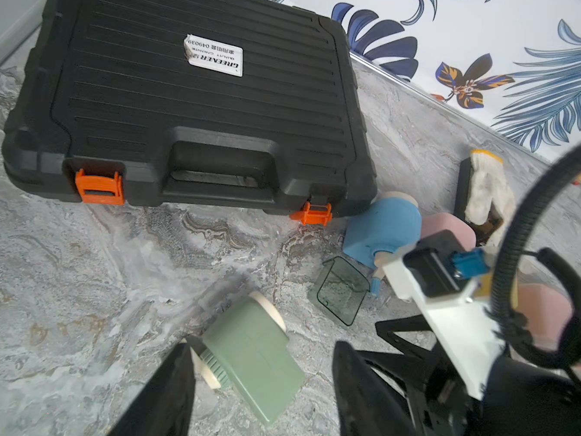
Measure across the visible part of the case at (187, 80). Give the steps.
True size ≈ 35.1 cm
Endpoints: (26, 71), (355, 91)
Size in pixels = √((355 − 26)² + (91 − 71)²) = 330 px
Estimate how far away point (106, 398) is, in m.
0.25
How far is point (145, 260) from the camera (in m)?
0.30
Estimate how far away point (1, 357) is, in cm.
23.7
